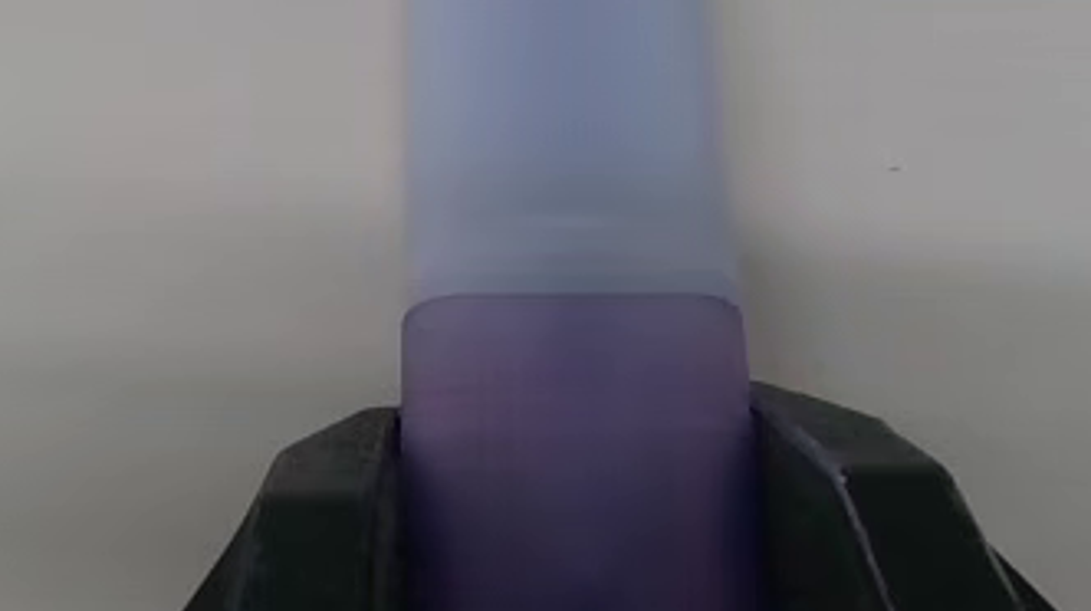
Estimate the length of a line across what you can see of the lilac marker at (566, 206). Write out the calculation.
Actual size ≈ 2.4 cm
Endpoints: (407, 210), (723, 204)
Size in the image = √((723 − 407)² + (210 − 204)²) = 316 px
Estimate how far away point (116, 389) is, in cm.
10.6
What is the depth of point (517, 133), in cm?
9.7
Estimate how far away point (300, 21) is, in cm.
12.4
